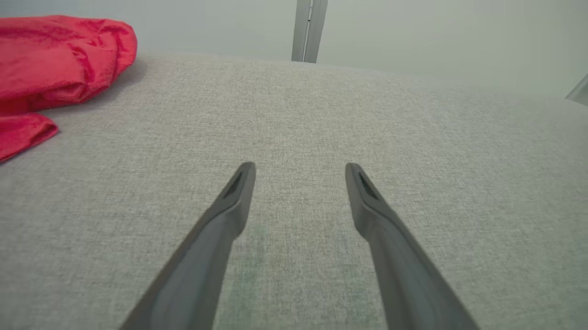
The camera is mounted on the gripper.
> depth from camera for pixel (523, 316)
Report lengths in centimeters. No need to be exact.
12 cm
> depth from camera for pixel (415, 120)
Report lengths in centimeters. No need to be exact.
24 cm
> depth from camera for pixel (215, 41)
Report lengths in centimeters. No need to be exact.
59 cm
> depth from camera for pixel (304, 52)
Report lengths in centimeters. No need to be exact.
63 cm
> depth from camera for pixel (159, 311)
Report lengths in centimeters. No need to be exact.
5 cm
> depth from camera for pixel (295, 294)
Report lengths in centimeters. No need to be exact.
11 cm
